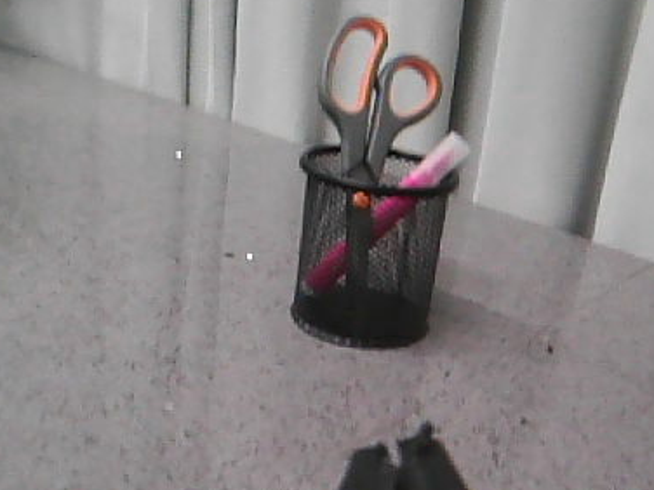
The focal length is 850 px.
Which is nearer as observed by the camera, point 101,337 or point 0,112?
point 101,337

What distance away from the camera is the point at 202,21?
93.8 centimetres

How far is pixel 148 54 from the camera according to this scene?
99.9 cm

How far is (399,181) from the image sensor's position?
498 mm

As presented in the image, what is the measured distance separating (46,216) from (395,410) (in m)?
0.31

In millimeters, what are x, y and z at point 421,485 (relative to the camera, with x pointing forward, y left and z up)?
(96, -11, -28)

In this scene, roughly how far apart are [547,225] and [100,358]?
1.390 ft

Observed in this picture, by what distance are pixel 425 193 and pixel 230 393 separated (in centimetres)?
14.2

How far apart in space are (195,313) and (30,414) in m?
0.12

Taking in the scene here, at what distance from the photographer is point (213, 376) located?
423 millimetres

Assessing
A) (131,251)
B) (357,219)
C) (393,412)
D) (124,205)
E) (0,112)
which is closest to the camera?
(393,412)

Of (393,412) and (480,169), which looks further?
(480,169)

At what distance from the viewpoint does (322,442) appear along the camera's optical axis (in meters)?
0.38

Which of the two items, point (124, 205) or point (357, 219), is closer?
point (357, 219)

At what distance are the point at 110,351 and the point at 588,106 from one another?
0.45 meters

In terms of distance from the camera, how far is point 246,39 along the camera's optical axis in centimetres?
89.4

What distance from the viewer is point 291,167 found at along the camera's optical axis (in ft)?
2.57

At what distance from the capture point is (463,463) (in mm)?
374

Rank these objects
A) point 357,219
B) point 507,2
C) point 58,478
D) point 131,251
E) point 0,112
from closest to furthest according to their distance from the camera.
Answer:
point 58,478 → point 357,219 → point 131,251 → point 507,2 → point 0,112

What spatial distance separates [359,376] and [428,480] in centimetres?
34.4

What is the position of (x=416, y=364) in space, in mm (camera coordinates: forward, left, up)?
(458, -49, -65)

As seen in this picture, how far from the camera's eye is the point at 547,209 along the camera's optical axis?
28.28 inches

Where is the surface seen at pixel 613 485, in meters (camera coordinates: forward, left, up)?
(0.370, -0.128, -0.108)
